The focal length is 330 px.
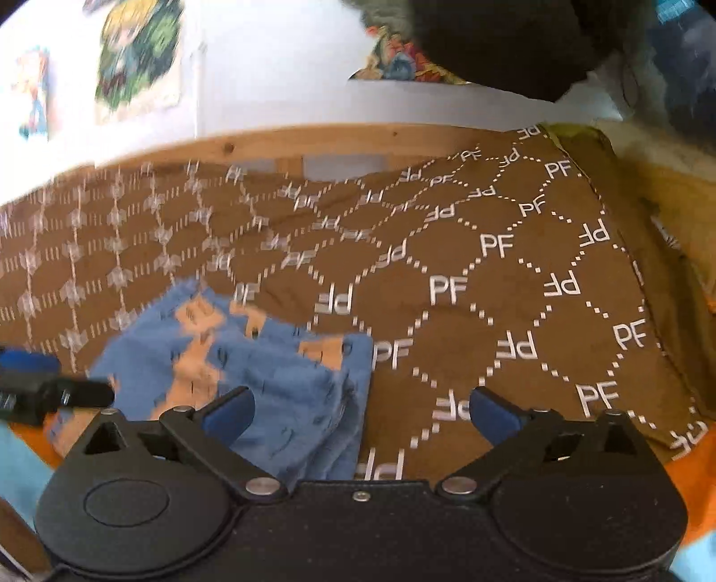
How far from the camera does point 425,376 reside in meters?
0.234

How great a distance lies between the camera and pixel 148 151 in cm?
49.6

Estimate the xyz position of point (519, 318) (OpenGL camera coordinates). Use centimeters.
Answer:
(12.3, -0.8, -24.2)

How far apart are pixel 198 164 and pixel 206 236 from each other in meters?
0.183

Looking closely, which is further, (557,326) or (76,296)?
(76,296)

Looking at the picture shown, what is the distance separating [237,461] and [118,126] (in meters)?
0.809

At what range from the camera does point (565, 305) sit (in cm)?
23.2

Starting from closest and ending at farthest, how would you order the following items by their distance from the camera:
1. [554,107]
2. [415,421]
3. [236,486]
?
[236,486] < [415,421] < [554,107]

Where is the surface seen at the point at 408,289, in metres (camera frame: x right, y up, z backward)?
(0.039, 0.016, -0.279)

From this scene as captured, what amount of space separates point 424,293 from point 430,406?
0.099 metres

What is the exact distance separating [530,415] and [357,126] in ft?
1.680

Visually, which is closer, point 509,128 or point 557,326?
point 557,326

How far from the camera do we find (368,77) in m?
0.490

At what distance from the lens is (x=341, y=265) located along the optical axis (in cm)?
32.0

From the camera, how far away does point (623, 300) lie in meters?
0.213

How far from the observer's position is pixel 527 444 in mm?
71

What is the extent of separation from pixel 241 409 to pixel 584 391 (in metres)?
0.208

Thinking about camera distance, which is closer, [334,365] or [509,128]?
[334,365]

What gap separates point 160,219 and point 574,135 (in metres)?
0.606

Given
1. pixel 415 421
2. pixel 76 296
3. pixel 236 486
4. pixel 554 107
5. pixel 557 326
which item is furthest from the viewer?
pixel 554 107

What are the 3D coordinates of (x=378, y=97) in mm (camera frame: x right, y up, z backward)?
(28, 373, -506)

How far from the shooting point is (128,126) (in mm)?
514

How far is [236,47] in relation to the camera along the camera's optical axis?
1.491ft
